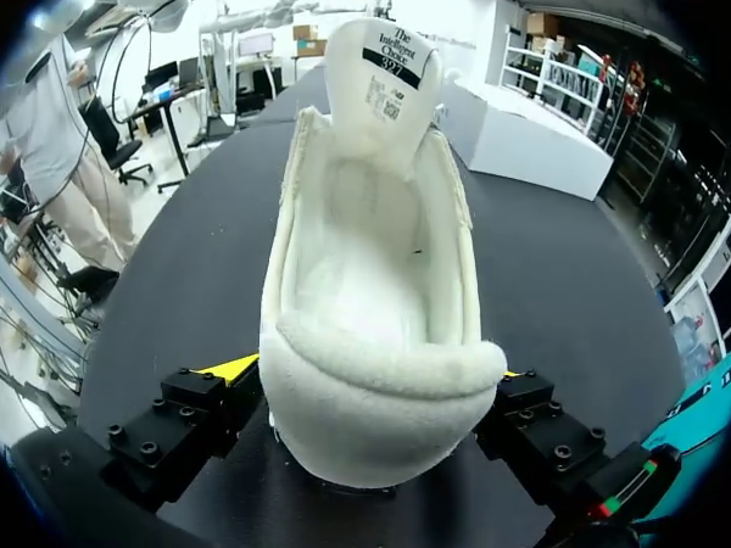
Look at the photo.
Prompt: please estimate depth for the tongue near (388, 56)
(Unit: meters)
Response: 0.089

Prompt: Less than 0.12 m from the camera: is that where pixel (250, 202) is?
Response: No.

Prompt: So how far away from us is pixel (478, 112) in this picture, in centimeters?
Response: 26.5

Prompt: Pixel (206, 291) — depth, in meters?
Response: 0.170

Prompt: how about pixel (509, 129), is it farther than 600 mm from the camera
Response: No.

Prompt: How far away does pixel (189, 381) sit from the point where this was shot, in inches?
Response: 2.5

